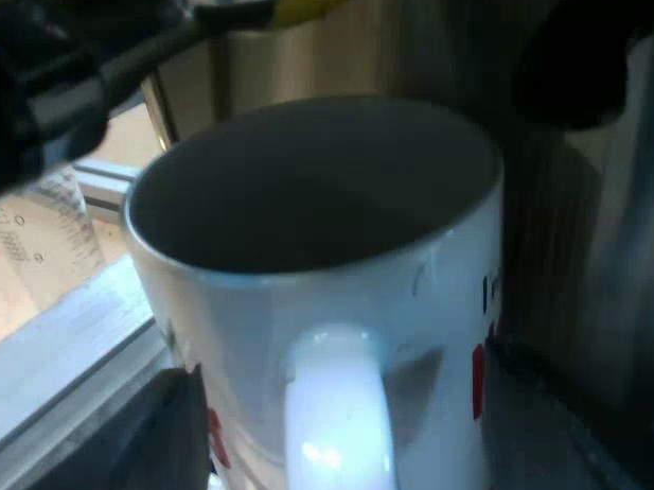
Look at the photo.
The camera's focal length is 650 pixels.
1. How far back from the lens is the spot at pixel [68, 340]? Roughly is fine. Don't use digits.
twenty-seven centimetres
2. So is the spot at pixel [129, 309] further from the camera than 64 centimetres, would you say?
no
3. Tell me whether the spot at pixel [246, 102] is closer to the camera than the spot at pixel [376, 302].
no
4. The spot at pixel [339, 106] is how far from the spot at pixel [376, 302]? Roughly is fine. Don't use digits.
six centimetres
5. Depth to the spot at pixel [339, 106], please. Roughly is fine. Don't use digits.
fifteen centimetres
